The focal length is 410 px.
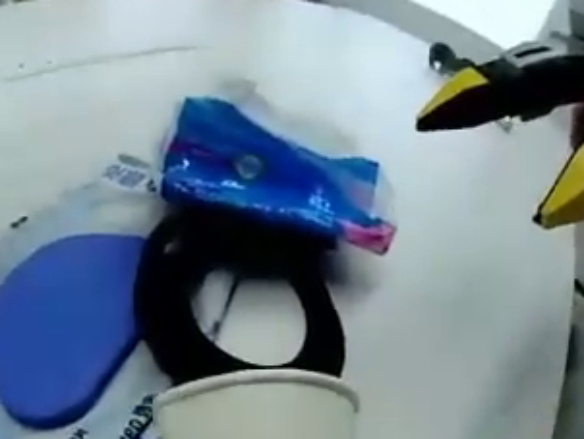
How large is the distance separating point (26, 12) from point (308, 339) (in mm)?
864

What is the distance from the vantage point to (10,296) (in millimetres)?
152

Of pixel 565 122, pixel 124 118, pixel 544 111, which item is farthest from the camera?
pixel 565 122

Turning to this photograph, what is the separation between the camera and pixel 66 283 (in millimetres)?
168

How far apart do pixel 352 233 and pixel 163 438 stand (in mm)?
148

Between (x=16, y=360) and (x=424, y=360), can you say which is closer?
(x=16, y=360)

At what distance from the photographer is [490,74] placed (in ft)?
0.653

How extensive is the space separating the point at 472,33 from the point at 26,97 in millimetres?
2398

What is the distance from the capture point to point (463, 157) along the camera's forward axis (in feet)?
1.697

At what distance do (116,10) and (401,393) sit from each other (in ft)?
2.705

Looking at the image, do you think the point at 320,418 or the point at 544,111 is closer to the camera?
the point at 320,418

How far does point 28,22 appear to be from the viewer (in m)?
0.568

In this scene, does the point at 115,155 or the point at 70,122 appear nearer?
the point at 115,155

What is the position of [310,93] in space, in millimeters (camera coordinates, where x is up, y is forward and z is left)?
(160, 501, -25)

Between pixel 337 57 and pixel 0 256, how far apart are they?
2.300ft

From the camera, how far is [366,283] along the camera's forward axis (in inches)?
9.77

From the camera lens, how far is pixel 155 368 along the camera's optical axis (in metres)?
0.153

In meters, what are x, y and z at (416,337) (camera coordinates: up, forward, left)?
(-0.066, 0.226, -0.074)

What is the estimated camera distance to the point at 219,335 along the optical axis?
183 millimetres

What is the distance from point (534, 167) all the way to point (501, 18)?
6.073ft

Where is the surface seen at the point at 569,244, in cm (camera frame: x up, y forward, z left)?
(-0.9, 45.3, -36.6)

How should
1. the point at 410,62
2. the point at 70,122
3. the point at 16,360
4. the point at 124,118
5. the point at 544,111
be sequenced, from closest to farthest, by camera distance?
1. the point at 16,360
2. the point at 544,111
3. the point at 70,122
4. the point at 124,118
5. the point at 410,62

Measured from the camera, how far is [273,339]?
0.628ft
